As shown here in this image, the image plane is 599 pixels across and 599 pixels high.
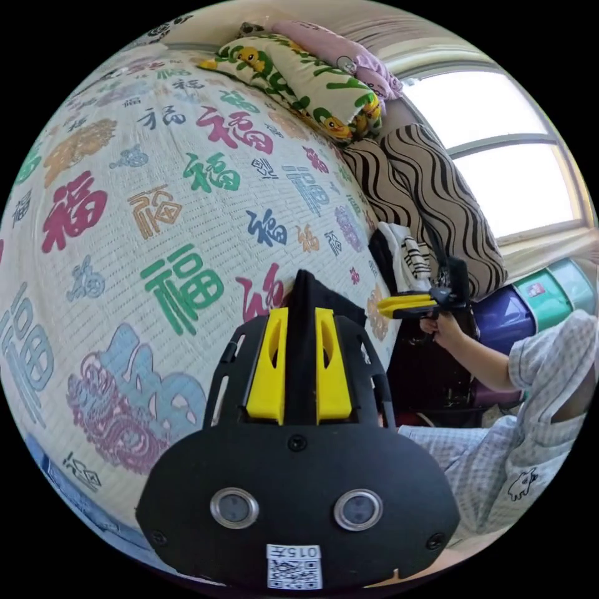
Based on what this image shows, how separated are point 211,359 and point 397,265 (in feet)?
1.835

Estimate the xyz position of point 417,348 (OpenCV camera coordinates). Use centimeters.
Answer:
(47.2, 17.1, 60.8)

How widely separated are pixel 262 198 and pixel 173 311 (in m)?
0.205

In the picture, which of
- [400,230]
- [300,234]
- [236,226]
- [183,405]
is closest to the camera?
[183,405]

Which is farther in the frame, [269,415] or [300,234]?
[300,234]

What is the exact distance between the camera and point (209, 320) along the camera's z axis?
0.553 feet

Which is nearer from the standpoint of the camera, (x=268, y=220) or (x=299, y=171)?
(x=268, y=220)

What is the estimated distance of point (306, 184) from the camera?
1.071 ft

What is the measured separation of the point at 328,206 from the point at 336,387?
1.338 feet

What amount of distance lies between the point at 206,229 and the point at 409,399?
1018 mm

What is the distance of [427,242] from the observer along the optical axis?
61.1 cm

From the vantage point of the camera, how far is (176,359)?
13.9 centimetres

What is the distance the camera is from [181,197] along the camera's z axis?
157 mm

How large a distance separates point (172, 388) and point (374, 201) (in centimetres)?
82.9

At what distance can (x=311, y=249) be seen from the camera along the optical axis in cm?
29.4

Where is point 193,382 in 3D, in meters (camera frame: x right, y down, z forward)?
(-0.109, 0.076, 0.145)

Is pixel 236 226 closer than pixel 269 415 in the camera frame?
No

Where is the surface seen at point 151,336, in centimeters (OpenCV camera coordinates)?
(-14.1, 2.9, 12.7)

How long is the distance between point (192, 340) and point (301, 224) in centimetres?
24.7

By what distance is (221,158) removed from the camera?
19.5 cm

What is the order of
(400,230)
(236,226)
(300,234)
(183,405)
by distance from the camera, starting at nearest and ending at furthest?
(183,405), (236,226), (300,234), (400,230)

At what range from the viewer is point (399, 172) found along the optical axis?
0.532 metres

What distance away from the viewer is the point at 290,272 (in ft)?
0.826
